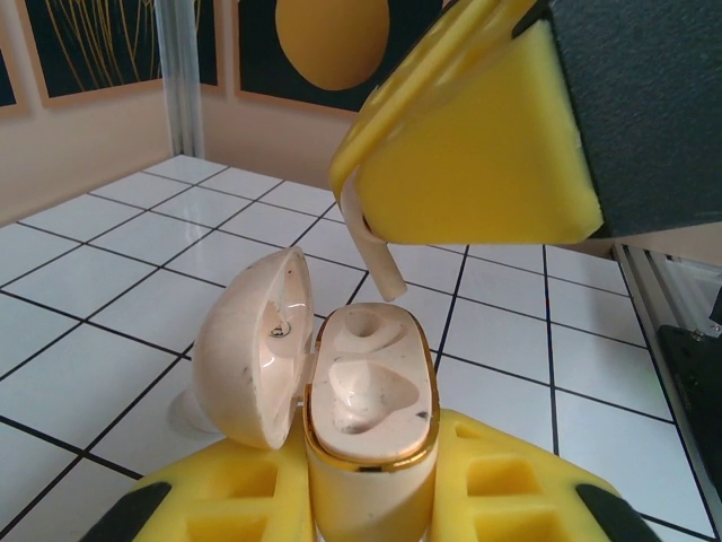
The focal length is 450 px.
The distance between the camera and the spot at (141,238) comes out to 51.2 cm.
From the viewpoint of this photo, the charging case at (367,390) is 8.0 cm away.
From the lens, the spot at (401,300) is about 46.8 cm away.
The spot at (614,29) has a depth from the camera of 6.3 cm.
The spot at (407,197) appears at a camera distance of 7.8 cm.
The spot at (290,168) lies at roughly 77.2 cm from the camera.
The spot at (542,32) is at a depth of 6.1 cm.
The z-distance from the camera to the spot at (705,263) is 62.4 cm.
